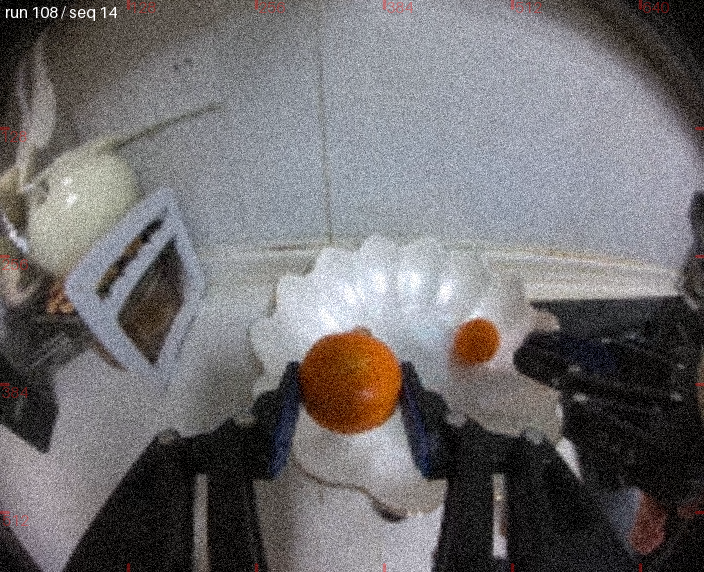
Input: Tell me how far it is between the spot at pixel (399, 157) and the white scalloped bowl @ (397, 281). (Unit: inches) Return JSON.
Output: {"answer_in": 5.6}
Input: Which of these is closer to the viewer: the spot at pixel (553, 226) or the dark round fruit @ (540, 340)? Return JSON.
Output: {"answer": "dark round fruit @ (540, 340)"}
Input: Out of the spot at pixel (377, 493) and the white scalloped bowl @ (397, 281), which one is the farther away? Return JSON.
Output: {"answer": "white scalloped bowl @ (397, 281)"}
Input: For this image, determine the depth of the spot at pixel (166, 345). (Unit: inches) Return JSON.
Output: {"answer_in": 10.1}
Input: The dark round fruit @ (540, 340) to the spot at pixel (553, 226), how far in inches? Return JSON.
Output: {"answer_in": 11.2}
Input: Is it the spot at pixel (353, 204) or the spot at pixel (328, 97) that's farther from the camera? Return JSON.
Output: {"answer": "spot at pixel (353, 204)"}
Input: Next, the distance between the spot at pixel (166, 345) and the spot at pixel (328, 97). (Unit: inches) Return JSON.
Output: {"answer_in": 12.6}
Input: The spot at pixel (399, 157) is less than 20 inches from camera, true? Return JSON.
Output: {"answer": true}
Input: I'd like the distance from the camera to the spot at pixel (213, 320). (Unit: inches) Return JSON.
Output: {"answer_in": 12.6}
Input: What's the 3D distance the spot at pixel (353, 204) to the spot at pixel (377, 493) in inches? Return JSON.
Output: {"answer_in": 11.3}
